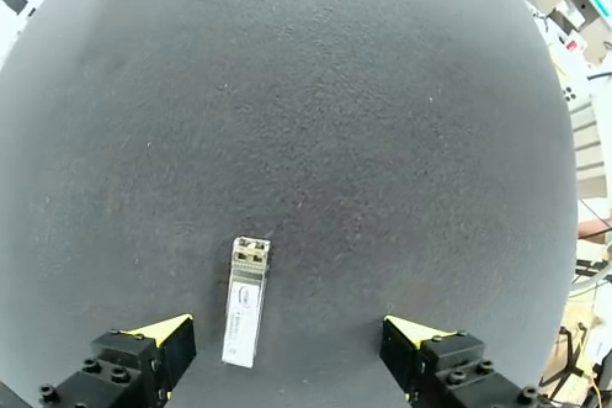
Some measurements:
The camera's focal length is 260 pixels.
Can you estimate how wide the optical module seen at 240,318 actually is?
~14 mm.

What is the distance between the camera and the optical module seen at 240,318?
~99 mm.

